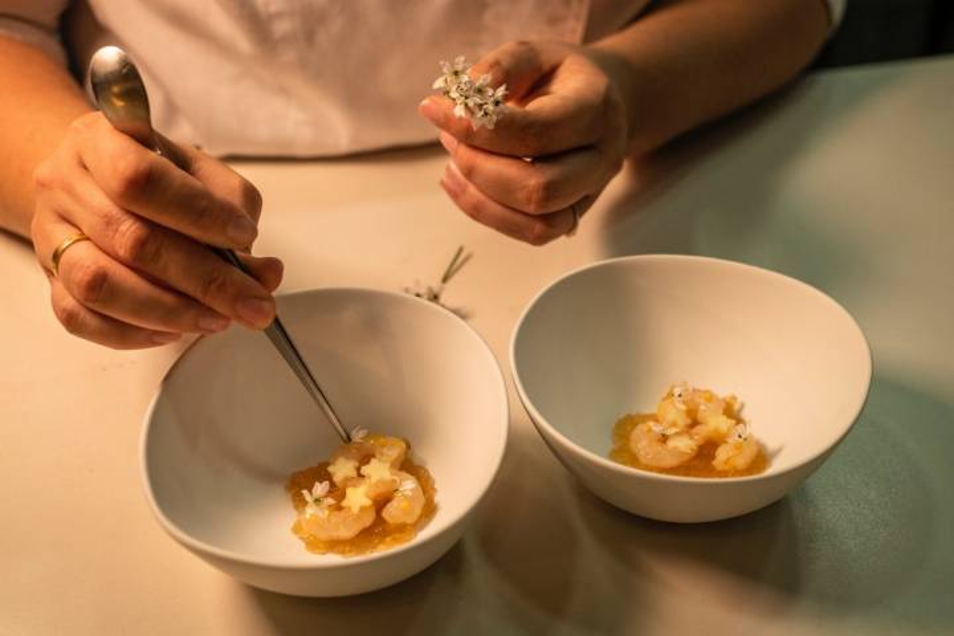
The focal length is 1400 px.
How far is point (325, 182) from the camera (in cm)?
77.3
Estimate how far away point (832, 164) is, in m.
0.776
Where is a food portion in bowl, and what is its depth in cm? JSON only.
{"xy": [689, 436], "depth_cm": 59.1}
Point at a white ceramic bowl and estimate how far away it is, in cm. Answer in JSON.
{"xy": [285, 432], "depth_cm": 61.8}
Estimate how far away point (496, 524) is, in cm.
57.4
